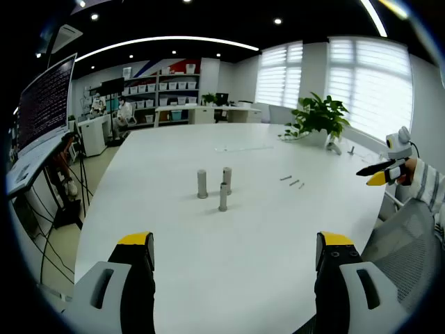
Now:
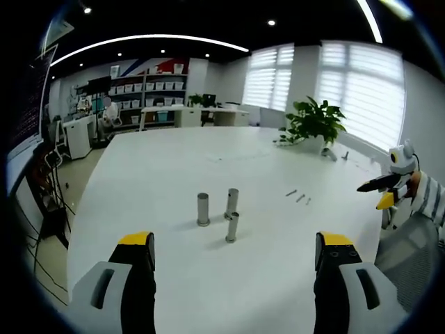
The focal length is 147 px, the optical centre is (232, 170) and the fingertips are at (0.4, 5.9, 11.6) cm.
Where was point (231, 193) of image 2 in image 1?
[226, 171]
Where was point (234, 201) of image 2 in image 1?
[228, 178]
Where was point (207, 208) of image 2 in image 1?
[205, 183]
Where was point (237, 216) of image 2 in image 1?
[231, 192]
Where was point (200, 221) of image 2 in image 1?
[200, 194]
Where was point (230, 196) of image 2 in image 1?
[224, 173]
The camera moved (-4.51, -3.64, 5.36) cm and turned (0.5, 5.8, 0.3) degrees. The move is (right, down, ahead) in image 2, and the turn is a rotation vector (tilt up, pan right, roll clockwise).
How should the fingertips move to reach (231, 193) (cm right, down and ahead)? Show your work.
In image 1: (226, 171)
Lens distortion: small
Without the rotation = (226, 171) rotated by (-0.5, -5.8, -0.3) degrees = (211, 172)
Disparity in y = 172 - 193 = -21 px
Pixels from centre = 172 - 170 = 2 px
Depth = (focal length × move down - pixels from centre × move ahead) / disparity = (147 × (-3.64) - 2 × 5.36) / (-21) = (-535.08 - 10.72) / (-21) = -545.8 / (-21) = 26.0 cm
Right of the camera ≈ -0.1 cm
Down from the camera ≈ 4.2 cm
From the fingertips = (right, down, depth) - fingertips = (-0.1, 4.2, 26.0) - (0.4, 5.9, 11.6) = (-0.5, -1.7, 14.4) cm
Would closing now pinch that exact spot? no
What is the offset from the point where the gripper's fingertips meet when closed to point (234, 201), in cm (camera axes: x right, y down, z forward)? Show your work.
In image 1: (228, 178)
Lens distortion: small
Without the rotation = (228, 178) rotated by (-0.5, -5.8, -0.3) degrees = (213, 179)
Disparity in y = 179 - 201 = -22 px
Pixels from centre = 179 - 170 = 9 px
Depth = (focal length × move down - pixels from centre × move ahead) / disparity = (147 × (-3.64) - 9 × 5.36) / (-22) = (-535.08 - 48.24) / (-22) = -583.32 / (-22) = 26.5 cm
Right of the camera = (x - centre x) × depth / focal length = (234 - 232) × 26.5 / 147 = 0.4 cm
Down from the camera = (y - centre y) × depth / focal length = (201 - 170) × 26.5 / 147 = 5.6 cm
From the fingertips = (right, down, depth) - fingertips = (0.4, 5.6, 26.5) - (0.4, 5.9, 11.6) = (0.0, -0.3, 14.9) cm
Would closing now pinch that exact spot? no
